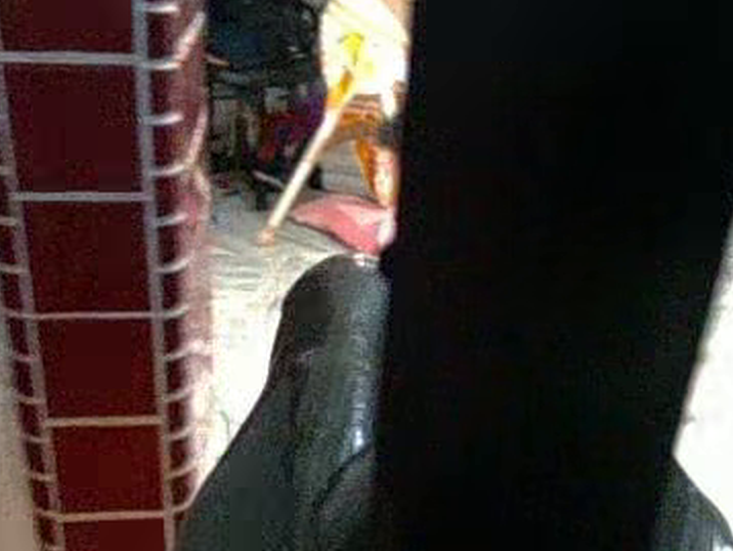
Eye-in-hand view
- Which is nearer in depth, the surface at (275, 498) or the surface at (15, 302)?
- Going with the surface at (275, 498).
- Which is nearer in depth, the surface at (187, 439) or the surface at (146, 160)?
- Going with the surface at (146, 160).
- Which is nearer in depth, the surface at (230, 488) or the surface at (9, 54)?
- Going with the surface at (230, 488).
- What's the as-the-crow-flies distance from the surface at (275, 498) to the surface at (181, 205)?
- Roughly 271 millimeters in a straight line.
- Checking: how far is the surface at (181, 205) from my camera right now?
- It's roughly 326 millimeters from the lens.
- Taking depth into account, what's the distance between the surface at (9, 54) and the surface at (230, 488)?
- The distance is about 265 millimeters.
